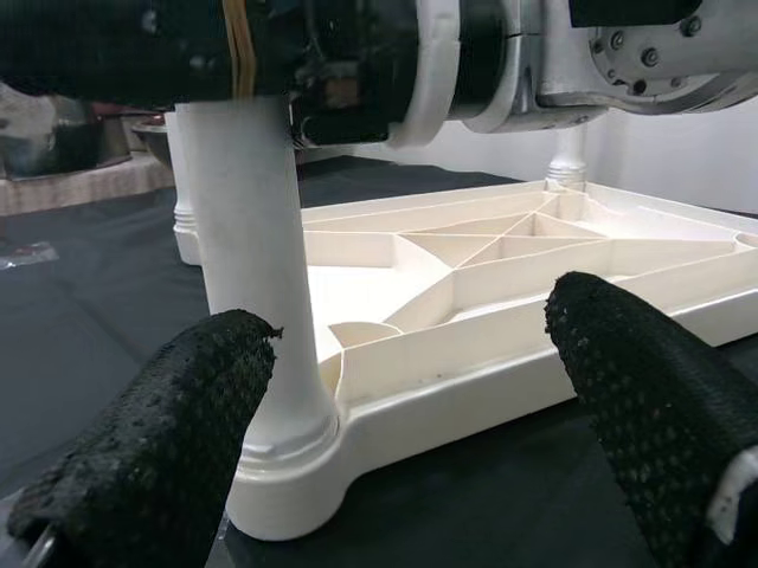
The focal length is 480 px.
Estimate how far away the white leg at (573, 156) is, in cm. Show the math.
True span ≈ 3.4 cm
Edge pixels: (555, 156), (584, 157)
Span in the image = sqrt((584 - 555)^2 + (157 - 156)^2) = 29 px
Distance from the camera = focal length * true span / span in the image = 480 * 3.4 / 29 = 56.3 cm
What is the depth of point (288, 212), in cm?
14.8
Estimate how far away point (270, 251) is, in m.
0.146
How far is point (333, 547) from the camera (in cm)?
17.0
